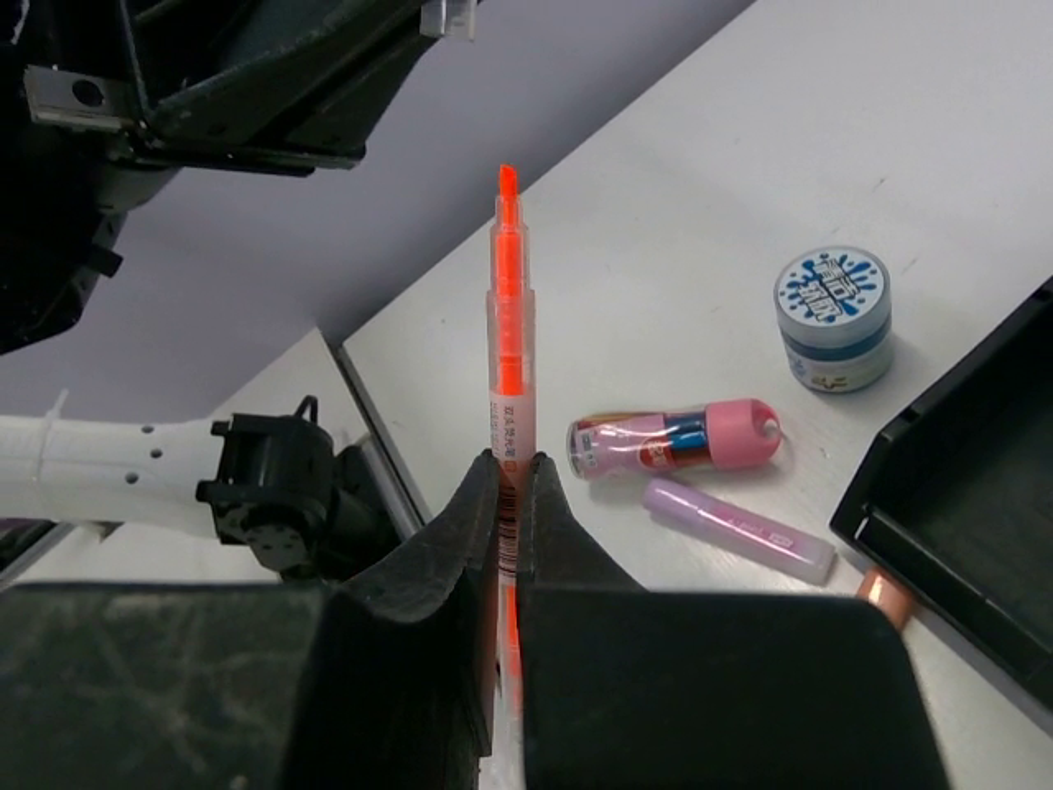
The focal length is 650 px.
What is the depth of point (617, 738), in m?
0.029
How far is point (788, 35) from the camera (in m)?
0.636
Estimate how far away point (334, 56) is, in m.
0.129
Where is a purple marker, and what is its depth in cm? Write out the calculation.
Pixel: (736, 530)
Endpoints: (645, 493), (830, 567)
Size in the image = √((830 − 645)² + (567 − 493)²) = 199 px
True size ≈ 11.5 cm
Distance = focal length × true size / size in the image = 650 × 11.5 / 199 = 37.6 cm
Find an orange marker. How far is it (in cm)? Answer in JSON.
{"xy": [510, 300], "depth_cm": 12.7}
